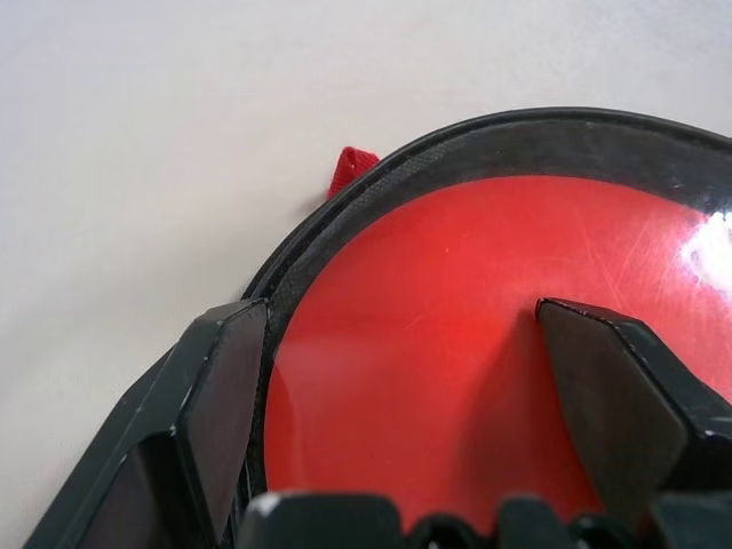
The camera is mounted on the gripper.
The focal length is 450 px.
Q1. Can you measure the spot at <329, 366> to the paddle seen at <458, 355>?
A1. Approx. 30 mm.

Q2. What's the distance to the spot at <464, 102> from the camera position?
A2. Approx. 168 mm.

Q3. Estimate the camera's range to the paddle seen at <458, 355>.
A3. Approx. 107 mm.

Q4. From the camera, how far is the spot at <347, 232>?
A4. Approx. 116 mm.

